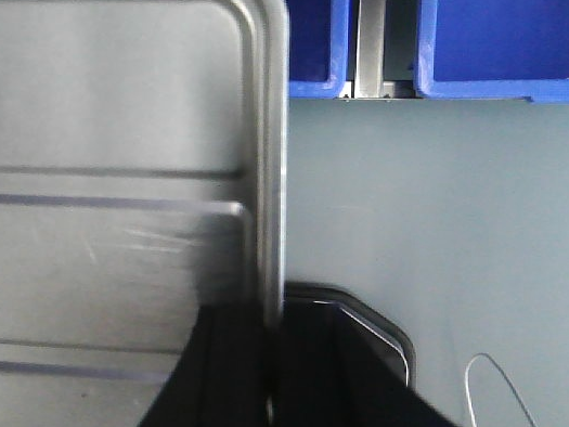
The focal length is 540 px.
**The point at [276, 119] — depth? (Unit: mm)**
About 119 millimetres

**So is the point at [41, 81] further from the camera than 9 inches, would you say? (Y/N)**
N

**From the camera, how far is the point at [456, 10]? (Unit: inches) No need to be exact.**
About 29 inches

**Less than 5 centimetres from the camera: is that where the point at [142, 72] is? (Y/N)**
N

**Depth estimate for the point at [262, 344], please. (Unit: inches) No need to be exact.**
About 4 inches

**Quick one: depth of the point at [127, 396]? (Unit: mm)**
About 143 millimetres

